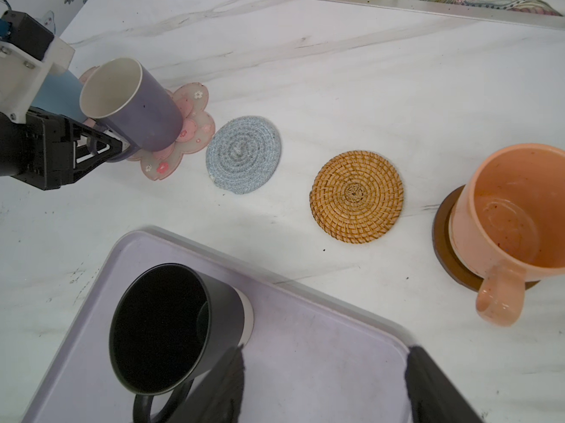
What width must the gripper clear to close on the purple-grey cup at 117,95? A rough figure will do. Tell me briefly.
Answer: Edge to edge, the purple-grey cup at 117,95 spans 8 centimetres.
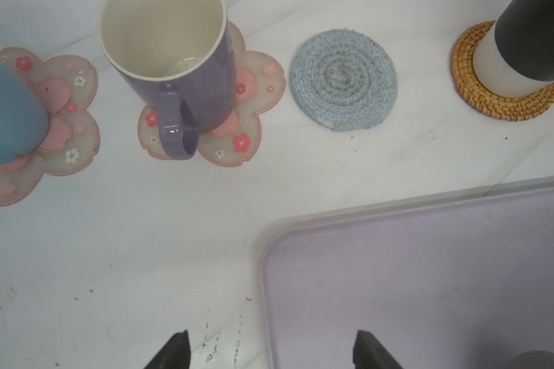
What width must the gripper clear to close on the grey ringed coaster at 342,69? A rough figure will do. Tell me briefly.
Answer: Edge to edge, the grey ringed coaster at 342,69 spans 11 centimetres.
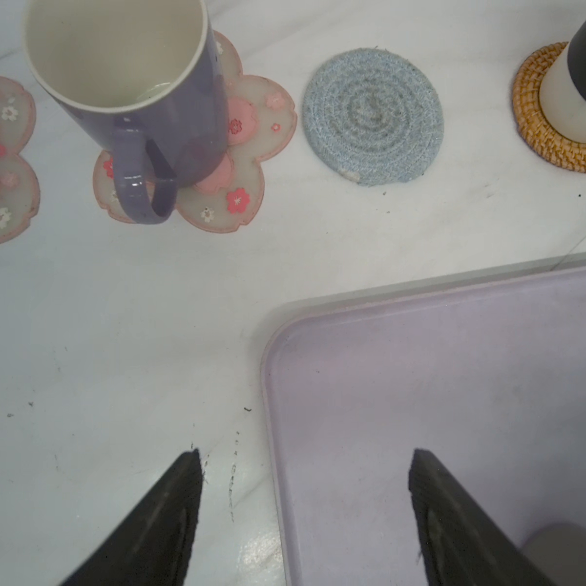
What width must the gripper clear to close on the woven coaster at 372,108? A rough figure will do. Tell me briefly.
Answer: Edge to edge, the woven coaster at 372,108 spans 11 centimetres.
